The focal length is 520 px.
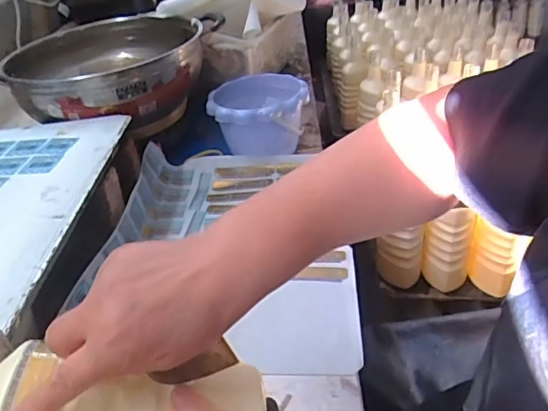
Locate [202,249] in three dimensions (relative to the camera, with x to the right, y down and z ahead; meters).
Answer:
(-0.045, 0.027, 0.328)

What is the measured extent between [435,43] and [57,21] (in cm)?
142.3

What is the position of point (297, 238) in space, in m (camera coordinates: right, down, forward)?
(0.015, 0.021, 0.339)

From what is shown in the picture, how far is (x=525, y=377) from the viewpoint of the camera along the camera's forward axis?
28.6 centimetres

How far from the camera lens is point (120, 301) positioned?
302 mm

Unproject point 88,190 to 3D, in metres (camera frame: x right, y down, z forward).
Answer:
(-0.211, -0.018, 0.576)

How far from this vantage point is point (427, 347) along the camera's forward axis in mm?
566

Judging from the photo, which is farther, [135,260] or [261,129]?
[261,129]

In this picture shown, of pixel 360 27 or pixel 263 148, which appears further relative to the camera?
pixel 360 27

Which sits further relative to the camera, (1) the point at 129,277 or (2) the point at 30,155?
(2) the point at 30,155

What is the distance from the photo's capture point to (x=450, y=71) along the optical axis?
4.062 ft

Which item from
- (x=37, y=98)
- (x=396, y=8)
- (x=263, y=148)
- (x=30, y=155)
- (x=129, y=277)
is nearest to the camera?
(x=129, y=277)

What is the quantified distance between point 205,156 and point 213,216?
0.142 meters

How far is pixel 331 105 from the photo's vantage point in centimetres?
165.3

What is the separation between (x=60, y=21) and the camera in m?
1.957

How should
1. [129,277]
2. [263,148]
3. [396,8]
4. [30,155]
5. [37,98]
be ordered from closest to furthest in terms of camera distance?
[129,277]
[30,155]
[37,98]
[263,148]
[396,8]

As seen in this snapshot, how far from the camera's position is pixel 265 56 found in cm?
105.4

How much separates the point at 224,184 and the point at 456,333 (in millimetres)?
396

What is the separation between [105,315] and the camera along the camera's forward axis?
0.985 feet

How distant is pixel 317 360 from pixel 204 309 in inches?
9.06

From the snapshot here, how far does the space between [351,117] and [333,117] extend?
0.461 ft

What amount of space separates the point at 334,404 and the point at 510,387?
0.209m

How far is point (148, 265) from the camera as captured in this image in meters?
0.318
